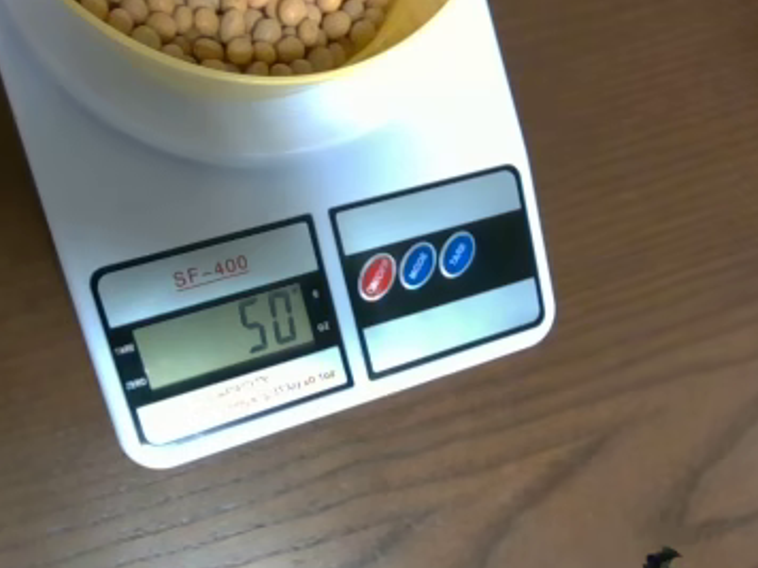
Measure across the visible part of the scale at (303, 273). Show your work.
True span ≈ 15.0 cm
Edges: (52, 231), (508, 89)
Span in the image = √((508 - 52)² + (231 - 89)²) = 478 px
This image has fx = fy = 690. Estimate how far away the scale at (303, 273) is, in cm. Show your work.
Distance from the camera = focal length × true span / span in the image = 690 × 15.0 / 478 = 21.7 cm
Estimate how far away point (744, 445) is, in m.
0.283
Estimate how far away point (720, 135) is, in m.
0.278
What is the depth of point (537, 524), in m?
0.257
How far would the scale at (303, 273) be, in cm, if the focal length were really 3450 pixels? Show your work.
Distance from the camera = focal length × true span / span in the image = 3450 × 15.0 / 478 = 108.3 cm
